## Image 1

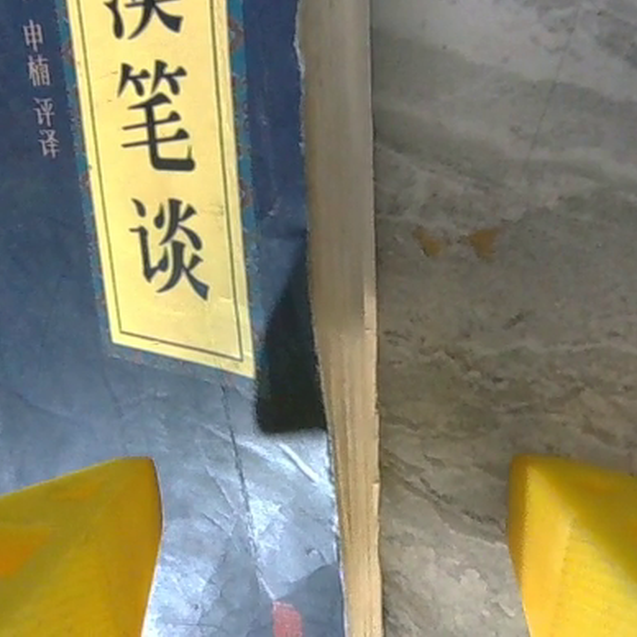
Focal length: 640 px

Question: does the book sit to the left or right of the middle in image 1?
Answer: left

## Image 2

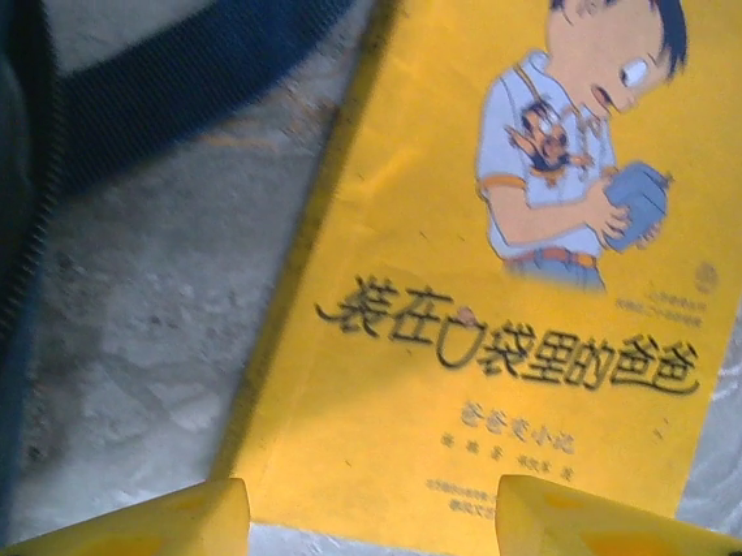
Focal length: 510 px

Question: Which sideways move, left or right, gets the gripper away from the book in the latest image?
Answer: left

